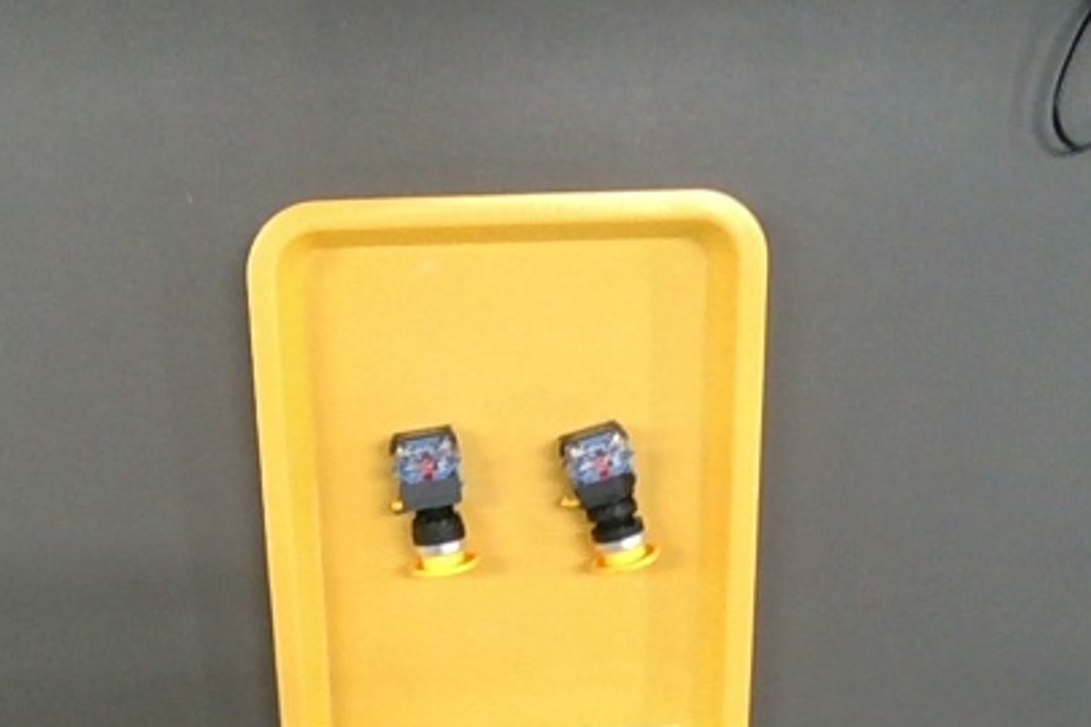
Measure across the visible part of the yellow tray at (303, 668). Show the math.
Real span ≈ 26.6 cm
Edges: (263, 503), (760, 489)
Span in the image = √((760 - 263)² + (503 - 489)²) = 497 px
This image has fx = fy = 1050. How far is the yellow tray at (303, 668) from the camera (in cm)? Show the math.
Distance from the camera = focal length × real span / span in the image = 1050 × 26.6 / 497 = 56.2 cm
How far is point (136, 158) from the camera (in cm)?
54.8
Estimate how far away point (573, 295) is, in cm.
56.2
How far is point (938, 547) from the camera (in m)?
0.597
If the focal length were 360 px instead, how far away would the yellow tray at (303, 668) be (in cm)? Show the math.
Distance from the camera = focal length × real span / span in the image = 360 × 26.6 / 497 = 19.3 cm
